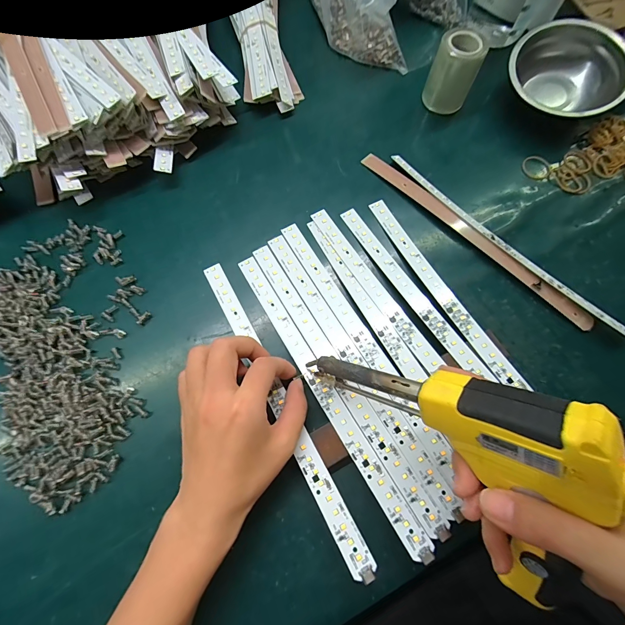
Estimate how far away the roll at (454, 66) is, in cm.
36.7
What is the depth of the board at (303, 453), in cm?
26.9
